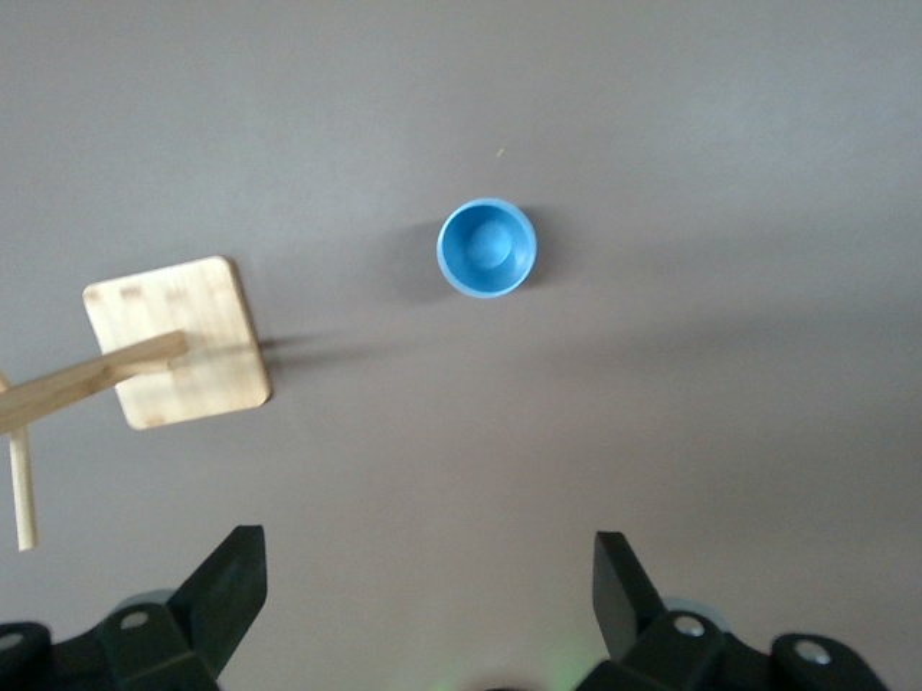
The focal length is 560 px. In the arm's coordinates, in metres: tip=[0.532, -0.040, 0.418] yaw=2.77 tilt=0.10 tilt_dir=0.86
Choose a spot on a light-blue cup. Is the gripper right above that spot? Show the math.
Light-blue cup: at (487, 244)
Spot straight below the gripper: (469, 336)
Gap right in the image ≈ 0.019 m
Gap up in the image ≈ 0.093 m
Image right, in the arm's axes = (cos(yaw), sin(yaw)) = (cos(2.77), sin(2.77)) = (-0.932, 0.363)
Image up, in the arm's axes = (-sin(yaw), cos(yaw)) = (-0.363, -0.932)
Move = gap right × image right + gap up × image up = 0.019 × (-0.932, 0.363) + 0.093 × (-0.363, -0.932) = (-0.051, -0.080) m
New position = tip + move = (0.532, -0.040) + (-0.051, -0.080) = (0.481, -0.120) m
Distance to move = √((-0.051)² + (-0.080)²) = 0.095 m
Lined up (within 0.02 m)? 0.095 ≥ 0.02, so no
